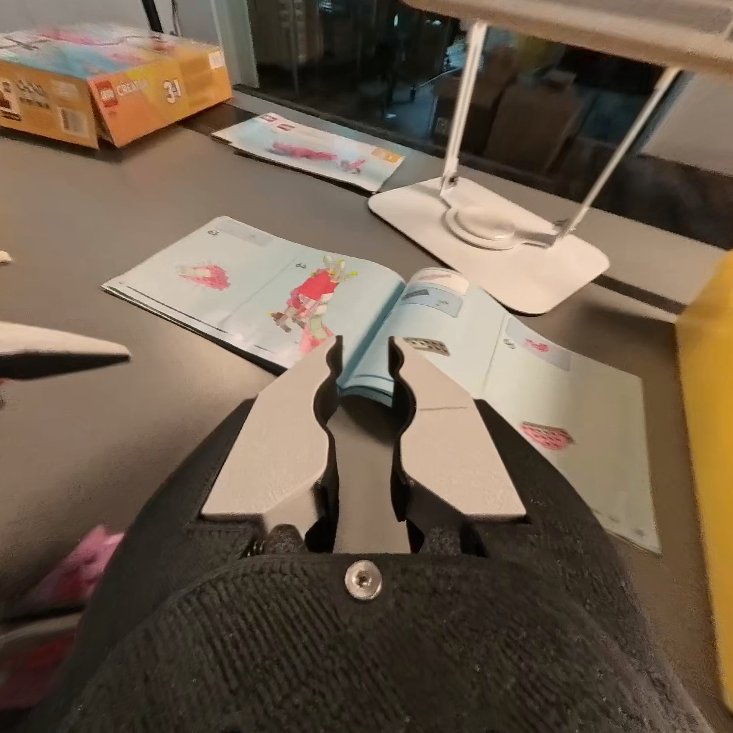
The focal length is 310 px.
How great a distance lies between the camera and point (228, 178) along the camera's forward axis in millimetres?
348

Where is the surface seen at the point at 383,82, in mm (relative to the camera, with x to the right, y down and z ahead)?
(184, -3072, 3328)

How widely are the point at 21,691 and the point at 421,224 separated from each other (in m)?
0.38

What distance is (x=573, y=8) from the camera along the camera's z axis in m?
0.19

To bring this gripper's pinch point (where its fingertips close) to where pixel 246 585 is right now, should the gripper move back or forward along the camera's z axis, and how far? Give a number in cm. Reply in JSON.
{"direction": "back", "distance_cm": 10.4}

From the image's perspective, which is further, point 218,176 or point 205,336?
point 218,176

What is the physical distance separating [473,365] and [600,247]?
0.26 m

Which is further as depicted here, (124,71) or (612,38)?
(124,71)

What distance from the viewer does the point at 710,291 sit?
234 mm

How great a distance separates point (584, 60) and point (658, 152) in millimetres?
1523

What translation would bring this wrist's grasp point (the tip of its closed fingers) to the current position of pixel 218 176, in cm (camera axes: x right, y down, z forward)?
(-16.8, -20.2, 19.6)

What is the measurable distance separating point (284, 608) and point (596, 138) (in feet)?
13.87

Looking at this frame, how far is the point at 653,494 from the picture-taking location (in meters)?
0.17

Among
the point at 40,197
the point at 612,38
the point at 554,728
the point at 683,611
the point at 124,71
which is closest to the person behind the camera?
the point at 554,728

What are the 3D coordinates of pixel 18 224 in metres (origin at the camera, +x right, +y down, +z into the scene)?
(-0.298, -0.122, 0.263)

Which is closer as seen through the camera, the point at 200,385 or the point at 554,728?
the point at 554,728

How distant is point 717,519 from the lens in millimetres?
156

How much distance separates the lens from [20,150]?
1.105 ft

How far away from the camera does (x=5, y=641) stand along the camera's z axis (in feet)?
0.23

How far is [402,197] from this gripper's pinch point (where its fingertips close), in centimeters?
27.6

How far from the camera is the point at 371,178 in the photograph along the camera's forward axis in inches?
14.87

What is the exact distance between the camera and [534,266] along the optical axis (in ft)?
0.98

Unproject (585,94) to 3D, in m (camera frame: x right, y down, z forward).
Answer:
(2.211, -2.743, 3.105)

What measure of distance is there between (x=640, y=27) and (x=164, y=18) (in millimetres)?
3781

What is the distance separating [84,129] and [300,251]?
0.966ft

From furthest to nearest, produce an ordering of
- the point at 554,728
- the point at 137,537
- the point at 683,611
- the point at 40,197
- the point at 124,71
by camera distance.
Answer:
the point at 124,71 → the point at 40,197 → the point at 683,611 → the point at 137,537 → the point at 554,728

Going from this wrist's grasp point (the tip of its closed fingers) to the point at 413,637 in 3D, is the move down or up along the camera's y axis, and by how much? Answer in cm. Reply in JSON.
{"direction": "down", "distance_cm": 5.2}
